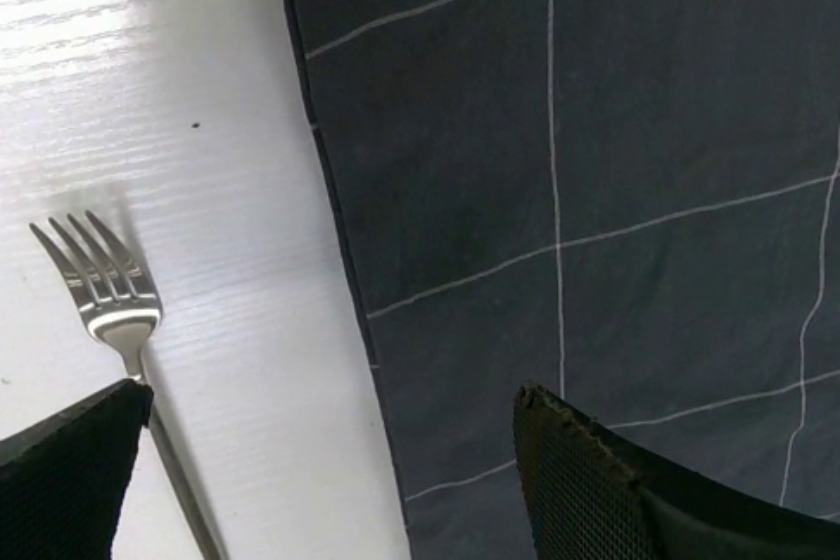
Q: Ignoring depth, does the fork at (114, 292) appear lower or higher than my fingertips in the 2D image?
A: higher
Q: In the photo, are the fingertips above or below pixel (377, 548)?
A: above
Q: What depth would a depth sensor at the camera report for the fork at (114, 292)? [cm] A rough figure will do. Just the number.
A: 23
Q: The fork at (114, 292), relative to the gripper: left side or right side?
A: left
